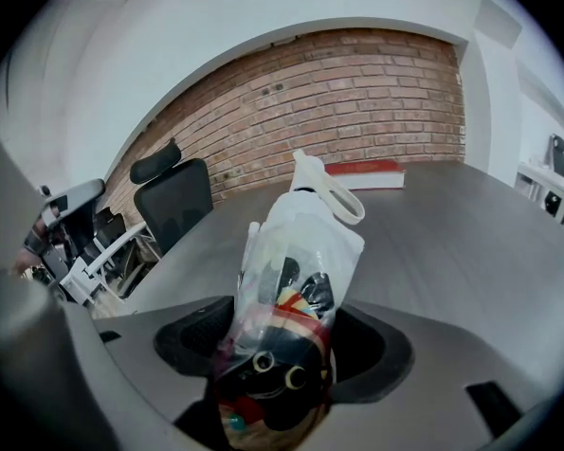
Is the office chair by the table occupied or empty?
The chair is empty.
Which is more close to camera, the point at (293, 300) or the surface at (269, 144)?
the point at (293, 300)
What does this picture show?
A gripper's dark fingers are around a clear plastic-wrapped item with a white strap, over a large grey table in a room with a brick wall.
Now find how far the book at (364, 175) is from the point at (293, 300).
40.8 centimeters
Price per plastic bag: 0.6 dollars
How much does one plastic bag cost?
0.6 dollars
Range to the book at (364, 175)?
35.3 centimeters
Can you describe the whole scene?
The view looks across a wide grey tabletop toward a brick wall framed by white walls. In front, a colourful item in clear plastic sits between two dark gripper fingers, and a red and white object lies farther back on the table. A black chair with a headrest stands on the left, next to some cluttered equipment.
